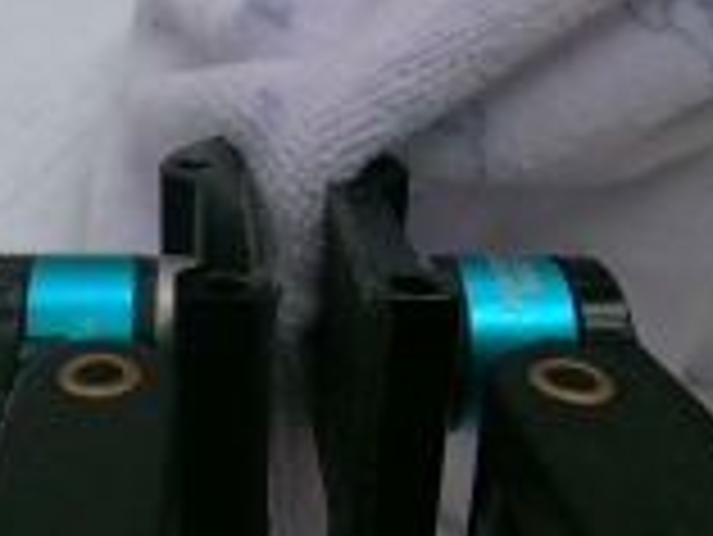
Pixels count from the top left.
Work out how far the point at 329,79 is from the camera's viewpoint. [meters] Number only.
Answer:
0.11
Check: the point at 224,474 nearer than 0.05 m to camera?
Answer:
No
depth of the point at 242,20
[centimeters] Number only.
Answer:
15
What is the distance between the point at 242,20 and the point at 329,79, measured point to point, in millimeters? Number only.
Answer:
45
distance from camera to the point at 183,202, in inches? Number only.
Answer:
4
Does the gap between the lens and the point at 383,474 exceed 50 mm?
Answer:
Yes
